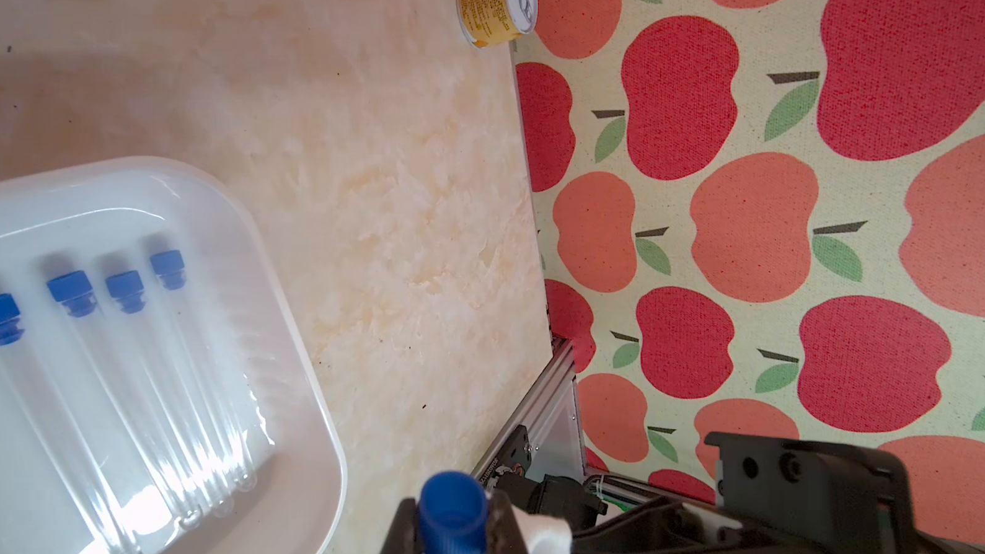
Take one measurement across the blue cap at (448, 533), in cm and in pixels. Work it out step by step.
Actual size ≈ 1.3 cm
Opposite edges: (421, 533), (485, 533)
Apparent size = 485 - 421 = 64 px
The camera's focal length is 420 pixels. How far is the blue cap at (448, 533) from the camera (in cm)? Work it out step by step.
Depth = focal length * actual size / apparent size = 420 * 1.3 / 64 = 8.5 cm
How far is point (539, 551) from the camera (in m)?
0.140
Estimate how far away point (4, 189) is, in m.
0.154
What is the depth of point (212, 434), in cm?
27.5
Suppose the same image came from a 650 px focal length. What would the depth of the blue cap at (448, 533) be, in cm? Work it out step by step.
Depth = focal length * actual size / apparent size = 650 * 1.3 / 64 = 13.2 cm
